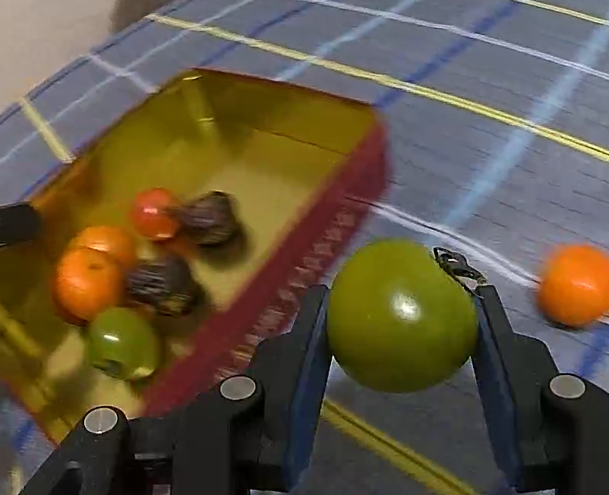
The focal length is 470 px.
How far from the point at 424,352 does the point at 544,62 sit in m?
0.34

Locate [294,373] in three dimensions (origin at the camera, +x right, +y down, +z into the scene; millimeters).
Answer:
(-2, 24, 85)

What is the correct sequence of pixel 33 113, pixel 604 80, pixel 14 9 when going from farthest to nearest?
pixel 14 9 → pixel 33 113 → pixel 604 80

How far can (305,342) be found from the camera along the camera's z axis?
94mm

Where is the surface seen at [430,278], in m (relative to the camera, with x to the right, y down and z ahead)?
(0.026, 0.007, 0.096)

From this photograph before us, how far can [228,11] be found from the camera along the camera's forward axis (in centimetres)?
52.2

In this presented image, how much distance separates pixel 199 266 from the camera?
26.8 cm

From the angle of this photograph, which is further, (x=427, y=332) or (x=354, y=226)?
(x=354, y=226)

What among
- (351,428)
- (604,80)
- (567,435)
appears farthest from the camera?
(604,80)

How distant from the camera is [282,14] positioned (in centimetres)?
47.9

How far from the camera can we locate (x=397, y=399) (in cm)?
19.1

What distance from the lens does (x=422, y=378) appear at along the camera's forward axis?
0.10 meters

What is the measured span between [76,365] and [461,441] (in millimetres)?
205

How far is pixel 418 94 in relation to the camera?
327 millimetres

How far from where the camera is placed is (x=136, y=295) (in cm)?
23.1

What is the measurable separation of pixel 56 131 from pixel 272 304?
13.82 inches

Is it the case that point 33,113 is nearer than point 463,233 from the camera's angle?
No

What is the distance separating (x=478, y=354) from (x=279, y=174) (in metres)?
0.23

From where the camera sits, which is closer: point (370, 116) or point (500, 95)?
point (370, 116)

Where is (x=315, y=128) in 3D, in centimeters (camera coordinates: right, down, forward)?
(0.6, -7.7, 29.7)

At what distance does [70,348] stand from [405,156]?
24.1 centimetres

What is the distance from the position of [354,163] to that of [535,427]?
17.7 centimetres

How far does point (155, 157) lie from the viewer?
33.9cm
